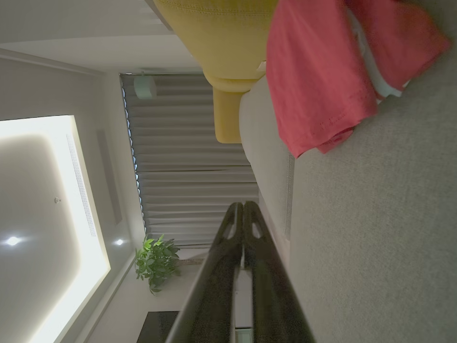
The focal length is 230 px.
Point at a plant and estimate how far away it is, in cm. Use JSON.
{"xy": [157, 258], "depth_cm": 351.6}
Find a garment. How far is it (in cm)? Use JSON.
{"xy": [324, 95], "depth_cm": 19.9}
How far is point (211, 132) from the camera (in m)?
3.818
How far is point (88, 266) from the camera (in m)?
3.225
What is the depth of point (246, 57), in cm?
80.2
